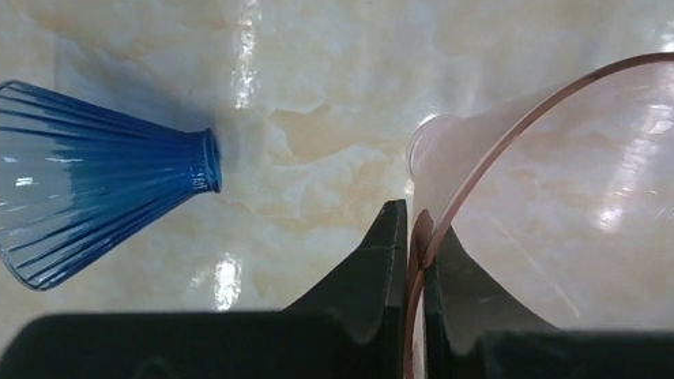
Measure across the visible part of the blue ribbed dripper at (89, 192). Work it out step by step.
True size ~ 7.8 cm
Edge pixels: (68, 278), (110, 109)
Size in the image = sqrt((110 - 68)**2 + (278 - 109)**2) = 174 px
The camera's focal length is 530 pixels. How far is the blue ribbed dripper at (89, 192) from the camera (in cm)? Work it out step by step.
Distance = focal length * true size / size in the image = 530 * 7.8 / 174 = 23.8 cm
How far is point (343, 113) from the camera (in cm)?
25.6
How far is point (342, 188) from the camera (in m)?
0.272
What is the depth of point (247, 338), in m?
0.033
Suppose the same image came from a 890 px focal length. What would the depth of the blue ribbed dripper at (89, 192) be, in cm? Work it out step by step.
Distance = focal length * true size / size in the image = 890 * 7.8 / 174 = 39.9 cm
